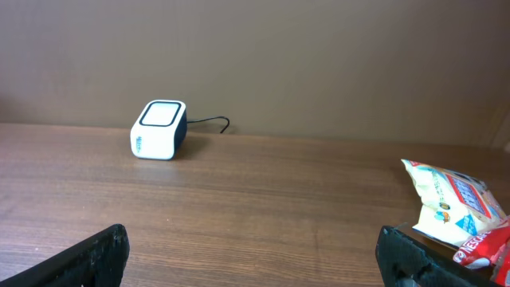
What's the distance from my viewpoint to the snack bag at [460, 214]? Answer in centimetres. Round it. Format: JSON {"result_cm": 33}
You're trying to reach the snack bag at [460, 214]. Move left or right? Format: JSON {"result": "right"}
